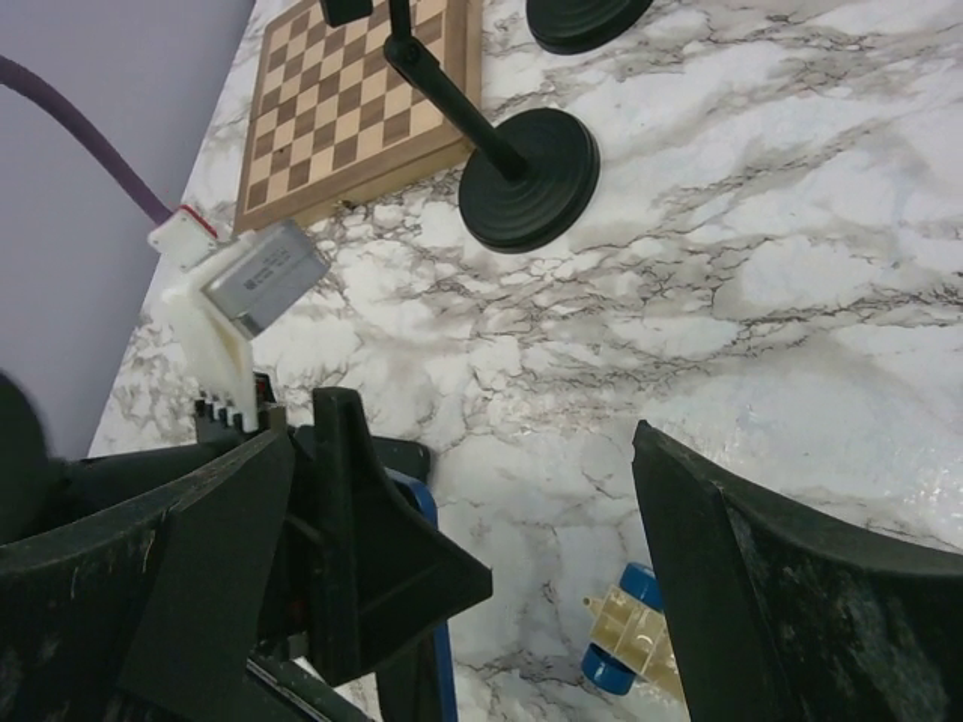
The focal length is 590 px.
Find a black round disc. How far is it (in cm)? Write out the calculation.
Position in the image: (519, 214)
Opposite edges: (474, 236), (583, 126)
Size in pixels = √((583 - 474)² + (236 - 126)²) = 155 px
Physical size ≈ 10.8 cm
Distance from the camera = focal length × physical size / size in pixels = 590 × 10.8 / 155 = 41.1 cm
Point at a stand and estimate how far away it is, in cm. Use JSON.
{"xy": [530, 179], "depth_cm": 42.0}
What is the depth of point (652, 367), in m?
0.35
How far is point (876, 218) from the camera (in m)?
0.31
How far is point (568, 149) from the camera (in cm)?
41.1
